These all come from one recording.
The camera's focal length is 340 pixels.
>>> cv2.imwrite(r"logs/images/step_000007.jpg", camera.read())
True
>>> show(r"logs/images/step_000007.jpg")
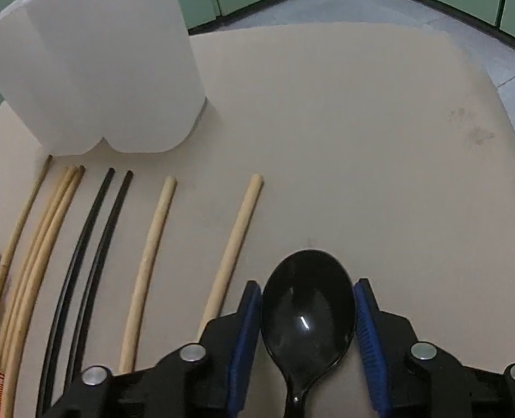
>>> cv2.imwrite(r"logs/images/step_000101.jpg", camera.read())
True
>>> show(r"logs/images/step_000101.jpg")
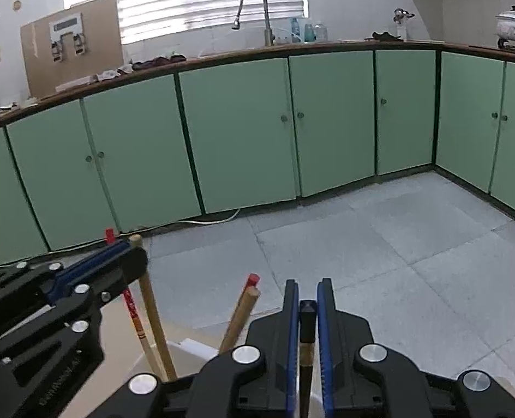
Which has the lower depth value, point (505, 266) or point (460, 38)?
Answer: point (505, 266)
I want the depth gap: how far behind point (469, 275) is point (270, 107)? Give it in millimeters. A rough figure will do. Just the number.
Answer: 389
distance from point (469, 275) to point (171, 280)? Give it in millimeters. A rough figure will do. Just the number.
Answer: 1168
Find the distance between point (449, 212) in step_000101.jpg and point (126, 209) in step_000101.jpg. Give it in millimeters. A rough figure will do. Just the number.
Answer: 1579
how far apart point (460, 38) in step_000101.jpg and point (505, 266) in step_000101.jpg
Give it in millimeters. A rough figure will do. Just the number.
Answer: 1742
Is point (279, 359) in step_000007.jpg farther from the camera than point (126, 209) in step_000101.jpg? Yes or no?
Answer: No
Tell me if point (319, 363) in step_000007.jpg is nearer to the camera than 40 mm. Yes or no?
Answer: No
